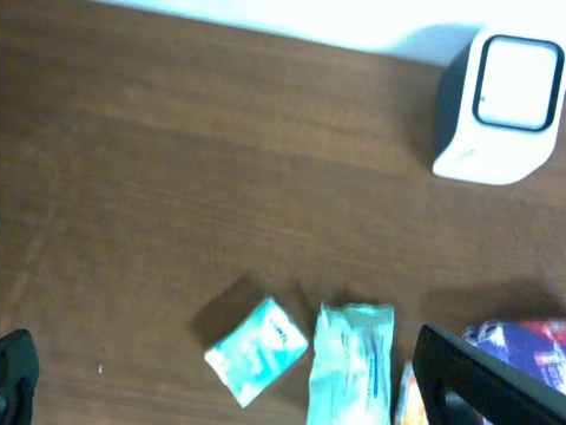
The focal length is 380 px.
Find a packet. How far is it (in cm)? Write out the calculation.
Position in the image: (260, 350)
Edge pixels: (222, 382), (292, 320)
Size in the image = sqrt((292 - 222)^2 + (382 - 320)^2) = 94 px
Real size: about 7.7 cm
Distance = focal length * real size / size in the image = 380 * 7.7 / 94 = 31.1 cm
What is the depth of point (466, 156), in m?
0.362
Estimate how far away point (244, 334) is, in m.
0.318
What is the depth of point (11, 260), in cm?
36.2
